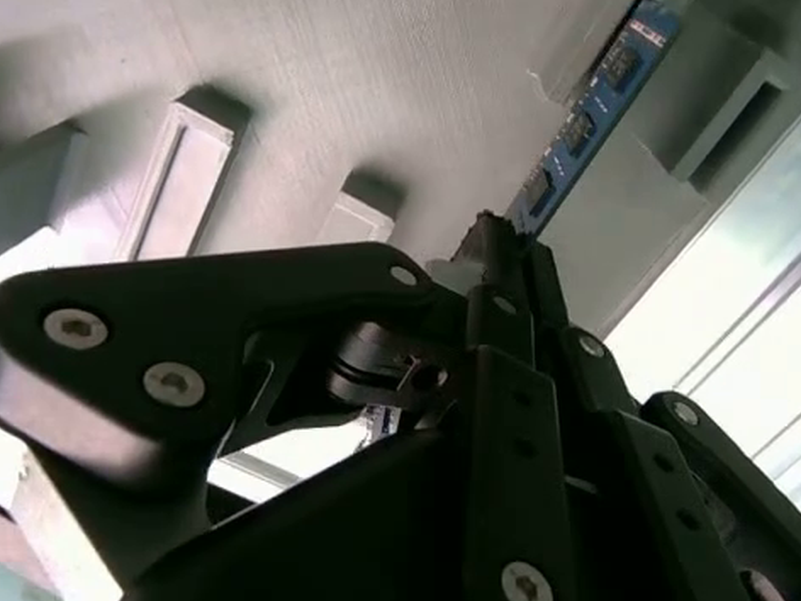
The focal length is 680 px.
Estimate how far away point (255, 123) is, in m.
0.182
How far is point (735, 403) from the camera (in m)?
0.233
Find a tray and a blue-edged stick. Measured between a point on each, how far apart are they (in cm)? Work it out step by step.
Tray: at (258, 44), depth ~ 17.2 cm
Blue-edged stick: at (598, 99), depth ~ 15.1 cm
Difference across the image ~ 8.5 cm
Depth difference = 17.2 - 15.1 = 2.1 cm
Straight-line distance = sqrt(difference across the image**2 + depth difference**2) = sqrt(8.5**2 + 2.1**2) = 8.8 cm
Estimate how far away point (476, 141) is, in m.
0.184
